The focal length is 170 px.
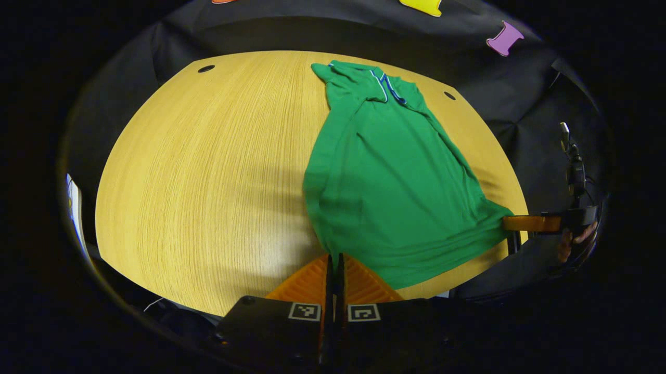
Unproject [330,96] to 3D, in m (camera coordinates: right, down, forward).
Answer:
(-0.002, -0.166, 0.226)

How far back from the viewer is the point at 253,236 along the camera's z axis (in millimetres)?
149

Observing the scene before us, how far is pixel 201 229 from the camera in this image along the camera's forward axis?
140 millimetres

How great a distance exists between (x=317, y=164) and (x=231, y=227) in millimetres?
120

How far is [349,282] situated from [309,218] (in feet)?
0.282

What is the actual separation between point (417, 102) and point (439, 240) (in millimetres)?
293

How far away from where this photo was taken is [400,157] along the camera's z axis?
0.200 meters

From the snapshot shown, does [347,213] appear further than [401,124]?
No

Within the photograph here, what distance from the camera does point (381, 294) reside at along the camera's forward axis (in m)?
0.070

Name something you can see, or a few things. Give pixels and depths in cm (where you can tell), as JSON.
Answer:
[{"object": "wooden table", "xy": [207, 172]}, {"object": "green shirt", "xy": [395, 176], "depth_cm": 18.7}]

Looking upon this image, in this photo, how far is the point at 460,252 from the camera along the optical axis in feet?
0.507

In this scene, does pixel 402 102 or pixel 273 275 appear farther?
pixel 402 102

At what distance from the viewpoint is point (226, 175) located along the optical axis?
169 mm

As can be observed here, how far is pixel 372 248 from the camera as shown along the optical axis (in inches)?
5.82

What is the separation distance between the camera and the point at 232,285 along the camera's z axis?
0.406 feet

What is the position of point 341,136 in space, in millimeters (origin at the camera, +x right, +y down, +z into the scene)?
(12, -70, 189)

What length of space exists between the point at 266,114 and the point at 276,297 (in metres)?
0.250
